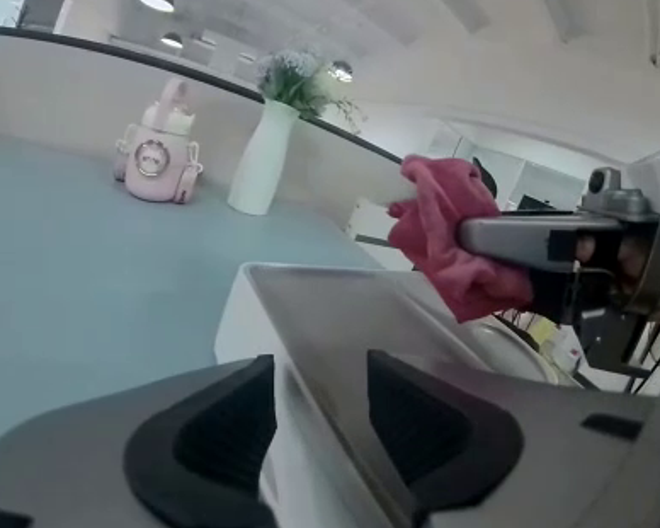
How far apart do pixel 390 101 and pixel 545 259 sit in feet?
16.600

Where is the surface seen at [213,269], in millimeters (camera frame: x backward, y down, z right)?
(-302, 10, -144)

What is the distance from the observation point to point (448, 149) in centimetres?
450.2

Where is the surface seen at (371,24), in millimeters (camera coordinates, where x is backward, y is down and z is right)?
(-3131, -3932, 748)

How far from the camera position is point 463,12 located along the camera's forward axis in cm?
233.2

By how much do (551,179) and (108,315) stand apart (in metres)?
5.252

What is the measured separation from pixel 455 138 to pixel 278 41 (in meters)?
4.167

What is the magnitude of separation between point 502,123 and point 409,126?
1.809m

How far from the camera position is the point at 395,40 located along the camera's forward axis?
3.410 metres

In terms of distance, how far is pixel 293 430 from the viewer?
0.339 feet

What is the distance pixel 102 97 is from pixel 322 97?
0.503m

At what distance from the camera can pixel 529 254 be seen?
0.139 m

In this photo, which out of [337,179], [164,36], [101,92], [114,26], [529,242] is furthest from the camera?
[164,36]

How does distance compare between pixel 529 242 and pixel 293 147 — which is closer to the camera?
pixel 529 242

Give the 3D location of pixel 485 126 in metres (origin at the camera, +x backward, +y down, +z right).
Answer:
(-2.927, -1.828, 2.195)

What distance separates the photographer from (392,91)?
13.186 ft

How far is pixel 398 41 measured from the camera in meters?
3.440

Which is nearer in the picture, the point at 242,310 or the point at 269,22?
the point at 242,310

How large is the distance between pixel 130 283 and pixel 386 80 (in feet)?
17.479

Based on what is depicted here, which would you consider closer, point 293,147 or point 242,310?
point 242,310

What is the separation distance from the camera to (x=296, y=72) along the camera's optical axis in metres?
0.367

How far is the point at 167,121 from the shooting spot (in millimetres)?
314

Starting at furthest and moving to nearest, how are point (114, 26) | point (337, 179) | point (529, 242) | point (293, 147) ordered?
point (114, 26), point (337, 179), point (293, 147), point (529, 242)
